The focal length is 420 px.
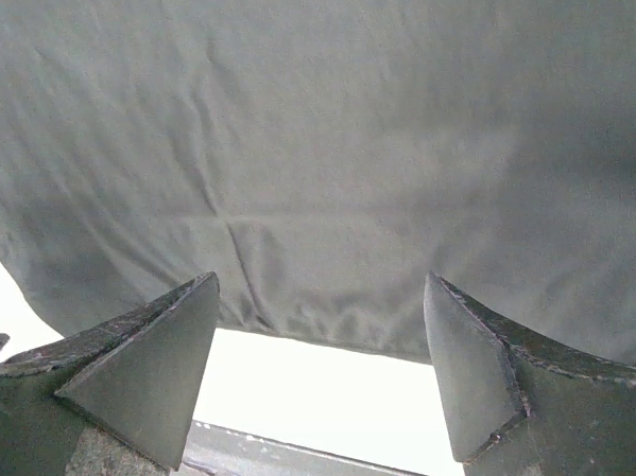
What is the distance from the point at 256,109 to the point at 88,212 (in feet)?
0.637

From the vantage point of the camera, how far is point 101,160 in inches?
12.14

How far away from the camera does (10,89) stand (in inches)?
12.43

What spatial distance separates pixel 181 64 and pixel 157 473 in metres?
0.214

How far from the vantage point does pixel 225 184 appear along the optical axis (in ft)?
0.879

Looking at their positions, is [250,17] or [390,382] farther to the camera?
[390,382]

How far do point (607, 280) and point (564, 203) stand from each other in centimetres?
4.5

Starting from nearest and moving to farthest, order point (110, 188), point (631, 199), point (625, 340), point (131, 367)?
point (131, 367) → point (631, 199) → point (625, 340) → point (110, 188)

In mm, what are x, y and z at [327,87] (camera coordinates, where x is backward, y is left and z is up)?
(-210, -5, 76)

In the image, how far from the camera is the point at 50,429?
0.214ft

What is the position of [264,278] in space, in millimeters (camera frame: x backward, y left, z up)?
(-291, 36, -28)

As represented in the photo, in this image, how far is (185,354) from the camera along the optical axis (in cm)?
11.9

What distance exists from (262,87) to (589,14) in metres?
0.152

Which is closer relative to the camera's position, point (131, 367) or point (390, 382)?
point (131, 367)

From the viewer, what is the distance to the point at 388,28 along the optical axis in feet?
0.608

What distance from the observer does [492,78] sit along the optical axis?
17.6 centimetres

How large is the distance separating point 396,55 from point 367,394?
226 millimetres

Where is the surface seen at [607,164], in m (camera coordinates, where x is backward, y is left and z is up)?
(-0.172, -0.124, 0.031)

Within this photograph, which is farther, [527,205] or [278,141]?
[278,141]

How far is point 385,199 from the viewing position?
0.736 ft

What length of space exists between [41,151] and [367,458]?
1.166 feet

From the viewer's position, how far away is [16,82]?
1.014 ft

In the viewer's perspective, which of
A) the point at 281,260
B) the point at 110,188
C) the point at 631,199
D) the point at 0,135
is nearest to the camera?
the point at 631,199
